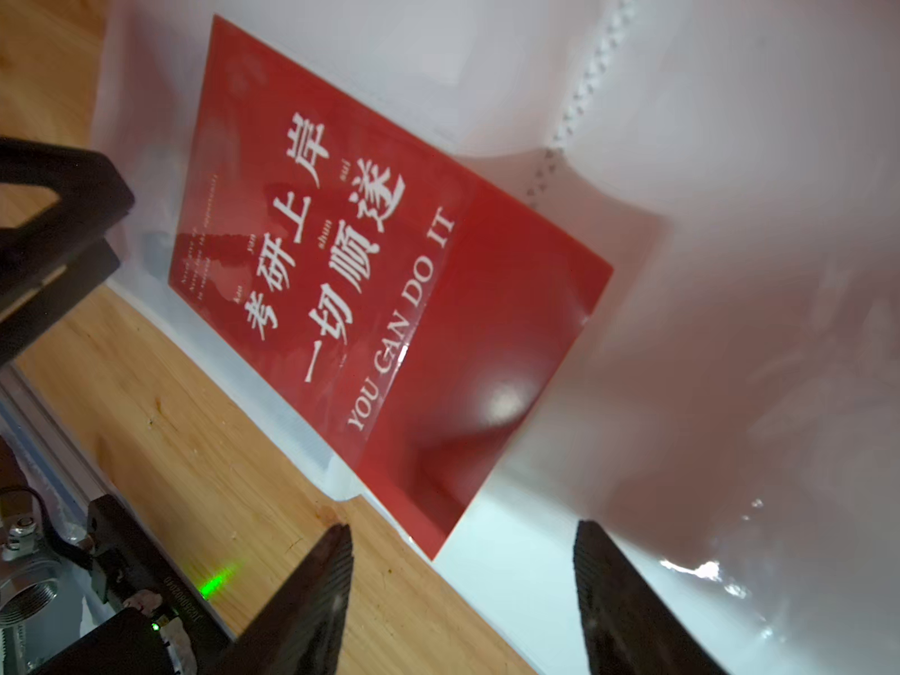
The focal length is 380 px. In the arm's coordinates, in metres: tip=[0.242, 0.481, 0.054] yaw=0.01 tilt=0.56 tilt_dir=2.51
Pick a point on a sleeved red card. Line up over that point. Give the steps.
Sleeved red card: at (399, 296)
Where the gripper would land: (513, 485)
Error right in the picture: about -0.028 m
Error up in the picture: about 0.057 m
Picture right, in the arm's axes = (cos(yaw), sin(yaw)) = (cos(0.01), sin(0.01)) = (1.000, 0.010)
Picture up, in the arm's axes = (-sin(yaw), cos(yaw)) = (-0.010, 1.000)
Move = error right * picture right + error up * picture up = -0.028 * (1.000, 0.010) + 0.057 * (-0.010, 1.000) = (-0.029, 0.057) m
Goal = tip + move = (0.242, 0.481) + (-0.029, 0.057) = (0.213, 0.538) m
Distance to move = sqrt((-0.029)^2 + 0.057^2) = 0.064 m
Lined up to begin with (within 0.02 m)? 0.064 >= 0.02, so no
